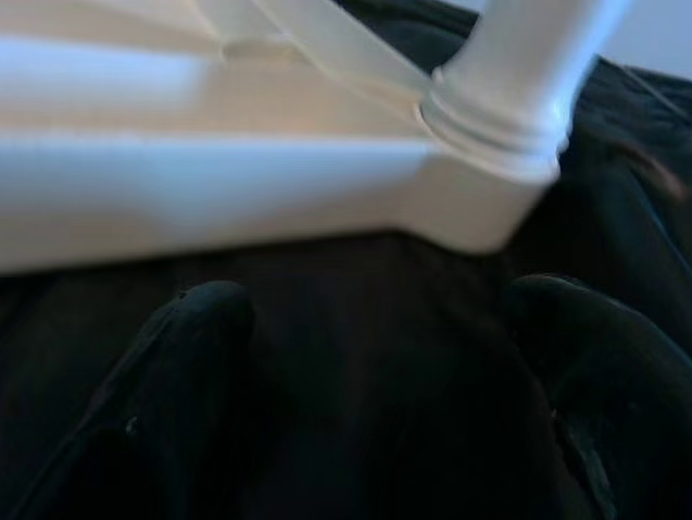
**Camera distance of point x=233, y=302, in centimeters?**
8.8 centimeters

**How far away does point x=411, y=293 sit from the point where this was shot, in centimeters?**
13.3 centimeters

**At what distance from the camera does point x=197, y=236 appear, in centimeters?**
11.8 centimeters

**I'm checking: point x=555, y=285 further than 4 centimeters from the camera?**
Yep

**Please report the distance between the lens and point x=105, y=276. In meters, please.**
0.111 meters

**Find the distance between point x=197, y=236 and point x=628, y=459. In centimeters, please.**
10.3 centimeters

